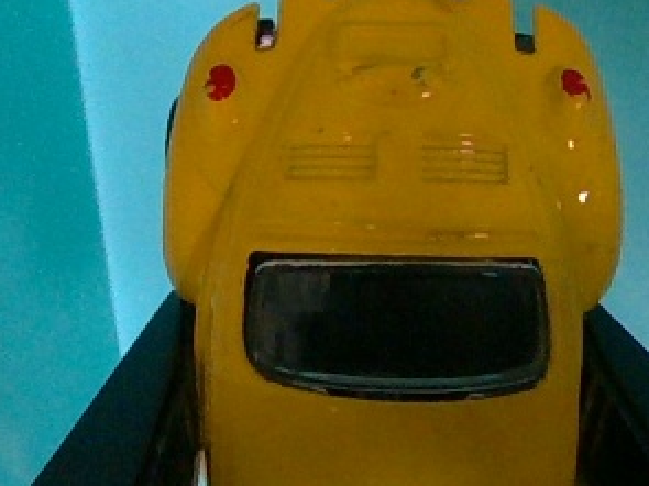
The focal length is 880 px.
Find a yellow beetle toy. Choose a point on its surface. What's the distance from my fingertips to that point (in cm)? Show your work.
Where the fingertips would meet: at (357, 298), depth ≈ 10.2 cm
Yellow beetle toy: at (392, 302), depth ≈ 7.3 cm
Forward = object depth - fingertip depth = 7.3 - 10.2 = -2.9 cm
Right of the fingertips ≈ 0.0 cm
Down from the fingertips ≈ -0.6 cm
Distance = sqrt(forward^2 + right^2 + down^2) = sqrt((-2.9)^2 + 0.0^2 + (-0.6)^2) = 3.0 cm
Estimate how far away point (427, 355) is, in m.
0.07
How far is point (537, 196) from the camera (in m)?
0.08
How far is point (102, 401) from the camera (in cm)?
7.1
